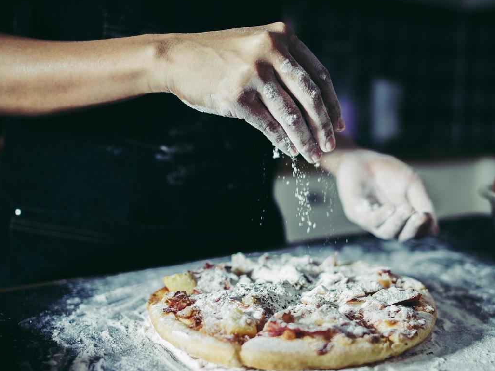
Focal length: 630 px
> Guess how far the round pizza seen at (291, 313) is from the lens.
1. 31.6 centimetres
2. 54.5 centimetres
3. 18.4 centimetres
2
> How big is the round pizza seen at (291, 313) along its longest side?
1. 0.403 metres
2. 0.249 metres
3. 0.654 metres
2
